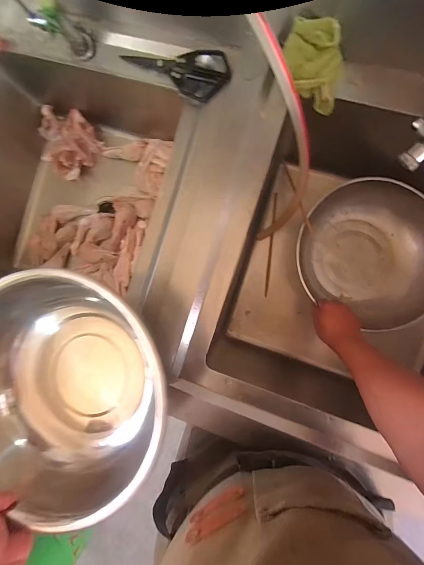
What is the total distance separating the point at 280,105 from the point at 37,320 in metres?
0.543

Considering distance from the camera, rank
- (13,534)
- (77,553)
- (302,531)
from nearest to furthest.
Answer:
(302,531) → (13,534) → (77,553)

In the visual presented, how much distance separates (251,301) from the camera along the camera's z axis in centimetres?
77.0

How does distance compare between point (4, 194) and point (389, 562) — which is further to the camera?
point (4, 194)

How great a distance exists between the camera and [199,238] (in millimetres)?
488

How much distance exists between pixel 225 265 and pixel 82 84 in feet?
2.246

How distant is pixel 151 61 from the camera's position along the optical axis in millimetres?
534

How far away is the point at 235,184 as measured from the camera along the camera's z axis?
1.588ft

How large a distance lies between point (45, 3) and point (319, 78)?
0.469 m

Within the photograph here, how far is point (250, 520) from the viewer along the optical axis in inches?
10.00

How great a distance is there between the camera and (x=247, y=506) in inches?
10.87

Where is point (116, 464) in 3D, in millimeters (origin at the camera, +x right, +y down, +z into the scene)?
(-142, 272, 415)

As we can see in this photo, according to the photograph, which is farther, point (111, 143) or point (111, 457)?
point (111, 143)

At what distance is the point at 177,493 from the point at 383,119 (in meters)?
0.783

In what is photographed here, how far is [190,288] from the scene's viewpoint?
0.490 meters

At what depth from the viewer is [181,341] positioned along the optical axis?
0.497 meters

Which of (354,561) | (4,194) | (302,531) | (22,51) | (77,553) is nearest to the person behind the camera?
(354,561)

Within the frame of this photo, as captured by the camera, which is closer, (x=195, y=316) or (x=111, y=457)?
(x=111, y=457)

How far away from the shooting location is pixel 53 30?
0.496 meters

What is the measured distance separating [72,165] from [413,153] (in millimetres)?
816

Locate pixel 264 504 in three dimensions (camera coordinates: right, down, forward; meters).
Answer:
(0.051, 0.215, 0.270)

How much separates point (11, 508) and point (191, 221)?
1.667 ft

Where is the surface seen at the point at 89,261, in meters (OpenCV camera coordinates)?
(-0.350, -0.059, 0.793)
